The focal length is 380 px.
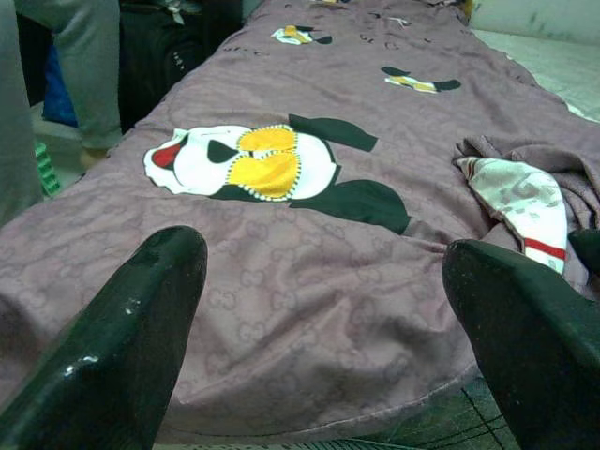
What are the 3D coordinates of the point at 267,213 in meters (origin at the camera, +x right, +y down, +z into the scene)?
(-0.025, -0.007, 0.263)

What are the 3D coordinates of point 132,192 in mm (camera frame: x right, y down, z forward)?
(-138, -25, 307)

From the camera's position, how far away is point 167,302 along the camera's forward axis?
0.241ft

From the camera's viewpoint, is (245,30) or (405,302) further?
(245,30)

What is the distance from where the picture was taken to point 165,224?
25.9 cm

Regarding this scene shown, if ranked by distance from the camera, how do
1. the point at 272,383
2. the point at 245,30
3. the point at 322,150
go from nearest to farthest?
the point at 272,383 < the point at 322,150 < the point at 245,30

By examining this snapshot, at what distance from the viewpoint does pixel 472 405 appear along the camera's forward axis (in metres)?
0.235

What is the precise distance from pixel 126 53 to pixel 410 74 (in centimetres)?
69.0

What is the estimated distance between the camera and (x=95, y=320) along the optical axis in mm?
60

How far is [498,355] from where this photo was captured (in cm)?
7.7

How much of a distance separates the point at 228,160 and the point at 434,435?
0.915 ft

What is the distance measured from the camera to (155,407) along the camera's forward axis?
2.80 inches

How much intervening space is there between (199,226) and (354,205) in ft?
0.416

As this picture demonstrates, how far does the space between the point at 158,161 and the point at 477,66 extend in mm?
687

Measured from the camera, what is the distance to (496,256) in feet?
0.268

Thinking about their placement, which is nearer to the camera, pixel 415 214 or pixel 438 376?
pixel 438 376

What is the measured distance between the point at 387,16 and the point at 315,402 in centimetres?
110.7

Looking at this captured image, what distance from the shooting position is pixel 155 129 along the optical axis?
1.388 feet

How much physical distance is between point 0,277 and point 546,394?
0.275m

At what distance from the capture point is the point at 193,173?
1.134 feet

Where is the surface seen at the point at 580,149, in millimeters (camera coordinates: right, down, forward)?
(332, -88, 458)

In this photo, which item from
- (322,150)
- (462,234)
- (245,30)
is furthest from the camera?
(245,30)

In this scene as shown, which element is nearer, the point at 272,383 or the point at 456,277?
the point at 456,277
